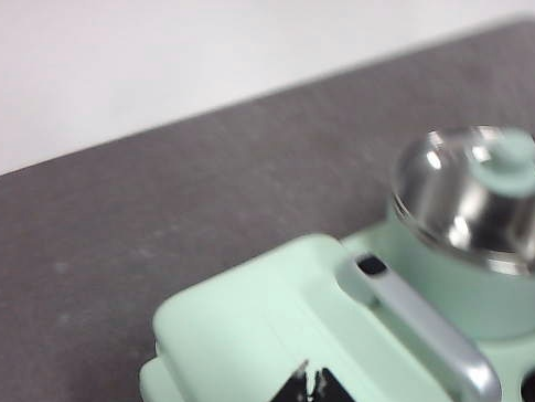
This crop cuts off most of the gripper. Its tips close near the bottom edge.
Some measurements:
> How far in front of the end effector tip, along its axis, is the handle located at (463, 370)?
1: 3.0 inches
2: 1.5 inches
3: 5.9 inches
3
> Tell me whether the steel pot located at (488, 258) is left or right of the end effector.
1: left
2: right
2
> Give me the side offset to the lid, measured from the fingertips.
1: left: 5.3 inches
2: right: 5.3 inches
2
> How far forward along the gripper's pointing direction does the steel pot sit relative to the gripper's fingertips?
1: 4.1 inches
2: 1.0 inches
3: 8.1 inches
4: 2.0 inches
3
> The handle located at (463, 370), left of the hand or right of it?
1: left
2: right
2
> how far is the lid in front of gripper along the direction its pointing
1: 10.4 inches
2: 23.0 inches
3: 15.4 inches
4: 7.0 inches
1
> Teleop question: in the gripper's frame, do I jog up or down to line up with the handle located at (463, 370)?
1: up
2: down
2
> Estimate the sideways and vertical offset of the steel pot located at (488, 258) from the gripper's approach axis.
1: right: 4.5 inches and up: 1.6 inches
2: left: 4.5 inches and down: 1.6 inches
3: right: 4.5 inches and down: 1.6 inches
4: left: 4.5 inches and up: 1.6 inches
3
